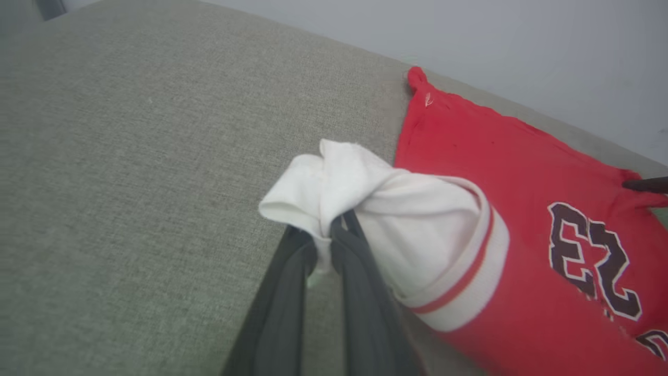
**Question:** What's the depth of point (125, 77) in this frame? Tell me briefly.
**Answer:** Measured from the camera, point (125, 77) is 209 millimeters away.

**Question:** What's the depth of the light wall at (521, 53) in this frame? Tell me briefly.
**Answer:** Measured from the camera, the light wall at (521, 53) is 496 millimeters away.

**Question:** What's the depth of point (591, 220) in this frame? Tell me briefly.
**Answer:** Measured from the camera, point (591, 220) is 227 millimeters away.

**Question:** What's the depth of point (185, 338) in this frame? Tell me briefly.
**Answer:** Measured from the camera, point (185, 338) is 119 millimeters away.

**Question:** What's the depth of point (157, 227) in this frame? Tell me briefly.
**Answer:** Measured from the camera, point (157, 227) is 142 millimeters away.

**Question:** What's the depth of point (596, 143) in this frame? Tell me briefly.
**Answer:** Measured from the camera, point (596, 143) is 370 millimeters away.

